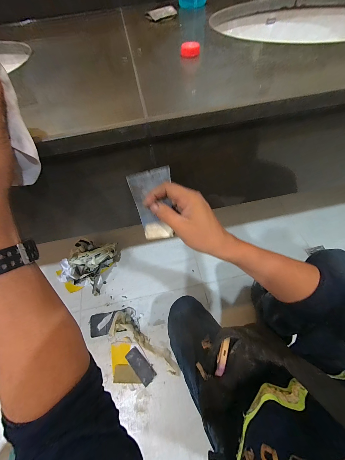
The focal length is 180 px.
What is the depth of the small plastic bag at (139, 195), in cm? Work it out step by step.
Edges: (147, 170), (164, 238)
Actual size ~ 10.8 cm
Apparent size = sqrt((164 - 147)**2 + (238 - 170)**2) = 70 px
Depth = focal length * actual size / apparent size = 180 * 10.8 / 70 = 27.8 cm
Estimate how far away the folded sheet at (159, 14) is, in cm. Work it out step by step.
Edges: (147, 18), (176, 9)
Actual size ~ 6.7 cm
Apparent size = sqrt((176 - 147)**2 + (18 - 9)**2) = 30 px
Depth = focal length * actual size / apparent size = 180 * 6.7 / 30 = 40.2 cm
